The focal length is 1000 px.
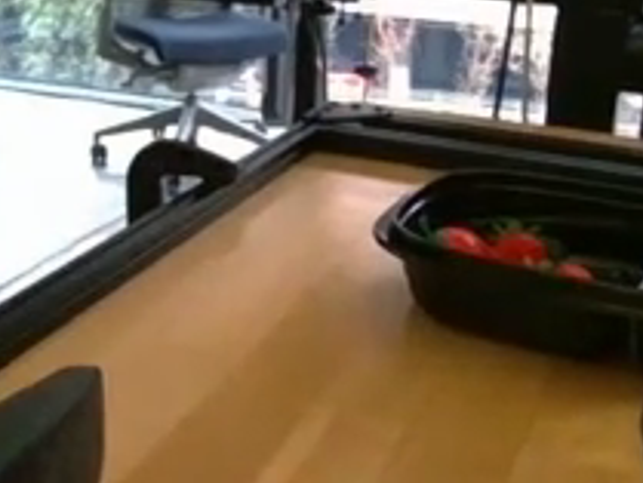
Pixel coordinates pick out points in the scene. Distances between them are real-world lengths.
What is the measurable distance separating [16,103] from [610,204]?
3198 mm

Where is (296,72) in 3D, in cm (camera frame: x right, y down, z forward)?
(-6.0, -40.0, 235.1)

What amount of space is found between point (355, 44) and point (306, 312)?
2564 mm

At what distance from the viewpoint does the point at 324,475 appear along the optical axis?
0.407 m

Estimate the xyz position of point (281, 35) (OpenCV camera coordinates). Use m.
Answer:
(-0.110, -0.558, 2.690)

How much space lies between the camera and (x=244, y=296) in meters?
0.563

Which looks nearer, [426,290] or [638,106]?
[426,290]

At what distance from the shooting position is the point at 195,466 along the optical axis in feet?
1.338

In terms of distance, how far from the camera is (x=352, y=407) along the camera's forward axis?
1.501 ft

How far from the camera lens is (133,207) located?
2.336 feet

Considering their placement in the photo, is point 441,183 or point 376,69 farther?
point 376,69

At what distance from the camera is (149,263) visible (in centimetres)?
59.5

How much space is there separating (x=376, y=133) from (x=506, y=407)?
0.388 metres

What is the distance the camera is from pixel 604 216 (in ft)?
1.994

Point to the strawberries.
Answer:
(496, 244)

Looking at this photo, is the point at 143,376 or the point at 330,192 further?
the point at 330,192

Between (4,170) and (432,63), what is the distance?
1.361 meters

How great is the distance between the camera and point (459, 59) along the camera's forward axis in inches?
117.37
